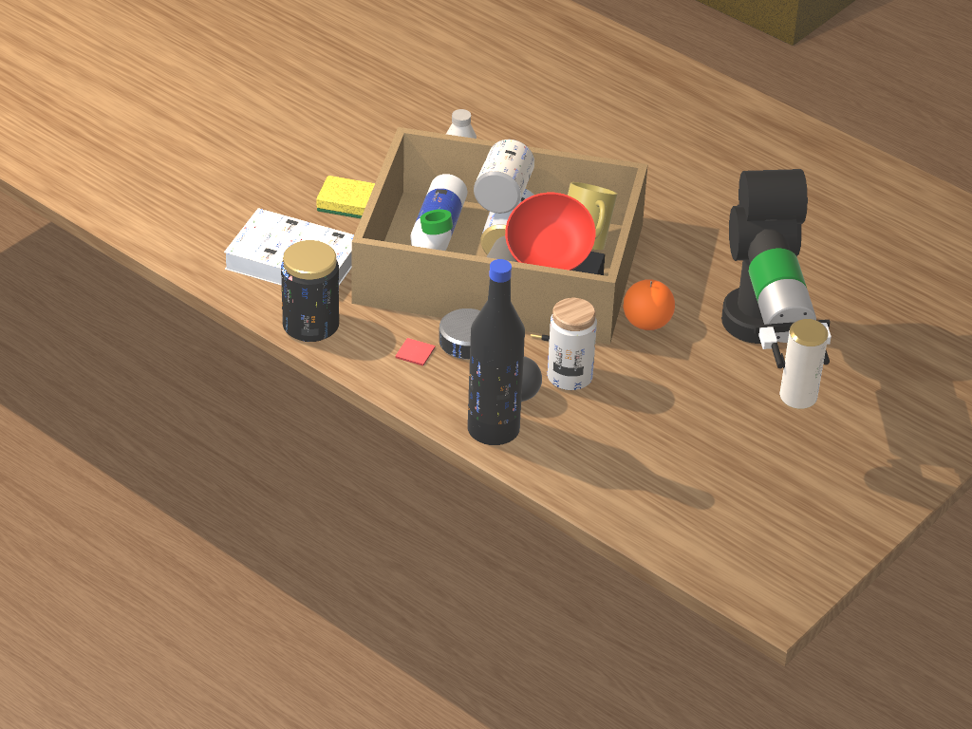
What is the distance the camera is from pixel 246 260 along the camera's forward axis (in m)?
4.04

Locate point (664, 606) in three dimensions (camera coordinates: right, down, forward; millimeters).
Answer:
(305, 412, 4497)

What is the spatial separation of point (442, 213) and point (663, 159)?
1.526ft

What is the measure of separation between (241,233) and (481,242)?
0.37m

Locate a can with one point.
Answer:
[803,364]

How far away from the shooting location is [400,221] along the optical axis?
13.676 ft

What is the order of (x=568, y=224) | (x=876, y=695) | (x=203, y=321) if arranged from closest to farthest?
(x=568, y=224), (x=876, y=695), (x=203, y=321)

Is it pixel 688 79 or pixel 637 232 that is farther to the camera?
pixel 688 79

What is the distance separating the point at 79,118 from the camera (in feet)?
14.29

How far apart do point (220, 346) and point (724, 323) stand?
1305 millimetres

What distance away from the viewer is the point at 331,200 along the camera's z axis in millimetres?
4167

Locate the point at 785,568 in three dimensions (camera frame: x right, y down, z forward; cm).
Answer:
(41.1, 28.0, 362.0)

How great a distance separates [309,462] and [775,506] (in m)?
1.26

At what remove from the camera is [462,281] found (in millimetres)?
3943

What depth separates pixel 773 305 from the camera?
3.72 meters

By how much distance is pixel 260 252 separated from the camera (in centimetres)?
405.1

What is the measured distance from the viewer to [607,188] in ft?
13.57

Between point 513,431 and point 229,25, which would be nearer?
point 513,431
